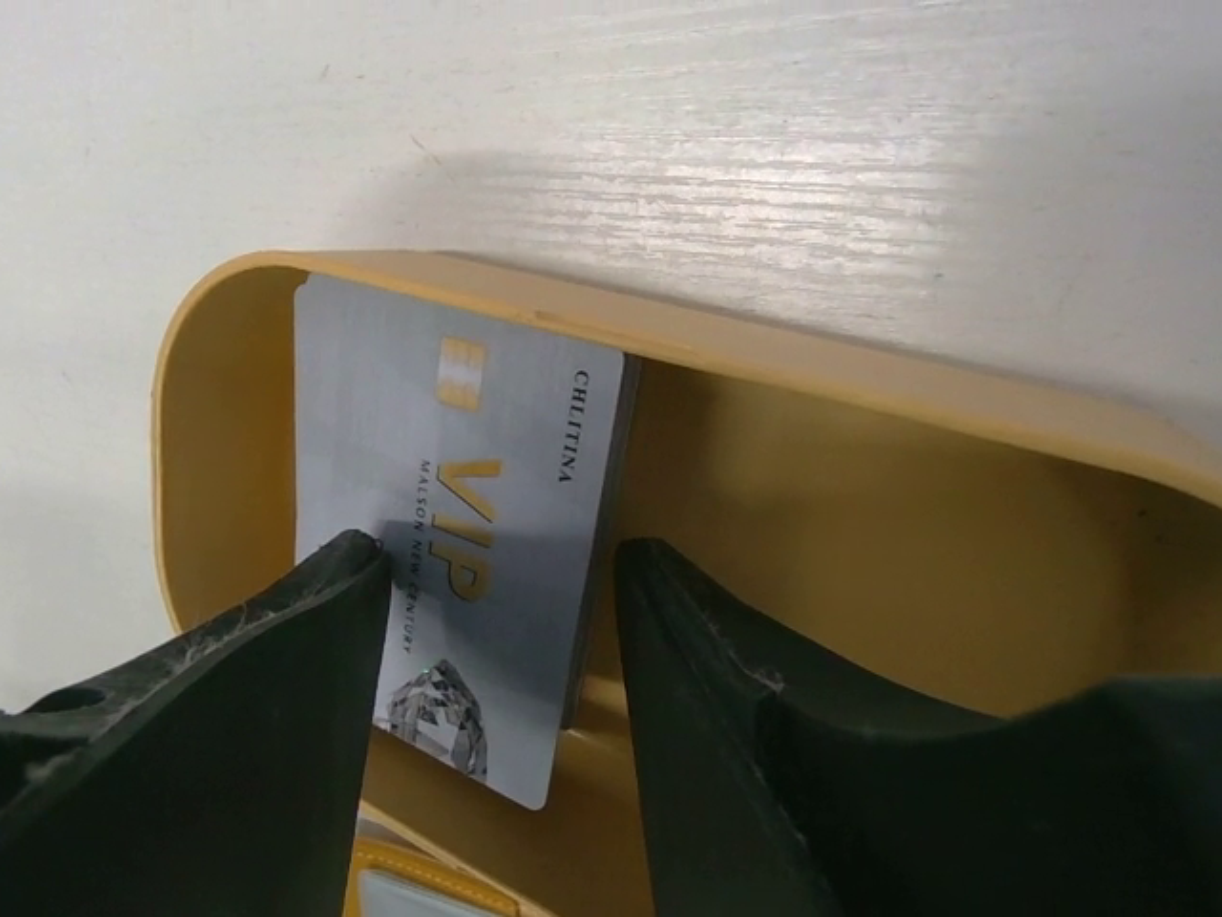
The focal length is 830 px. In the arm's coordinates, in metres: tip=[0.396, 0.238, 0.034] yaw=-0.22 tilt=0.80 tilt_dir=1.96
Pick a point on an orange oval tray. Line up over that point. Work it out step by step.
Orange oval tray: pixel (858, 373)
Going straight down, the gripper lands at: (501, 556)
Gap right in the picture: about 0.058 m
Gap up in the picture: about 0.039 m
Picture right, in the arm's axes = (cos(yaw), sin(yaw)) = (cos(-0.22), sin(-0.22)) = (0.976, -0.218)
Picture up, in the arm's axes = (-sin(yaw), cos(yaw)) = (0.218, 0.976)
Move = gap right * picture right + gap up * picture up = 0.058 * (0.976, -0.218) + 0.039 * (0.218, 0.976) = (0.065, 0.025) m
New position = tip + move = (0.396, 0.238) + (0.065, 0.025) = (0.461, 0.263) m
Distance to move = sqrt(0.065^2 + 0.025^2) = 0.070 m
Lined up already (within 0.02 m)? 0.070 >= 0.02, so no
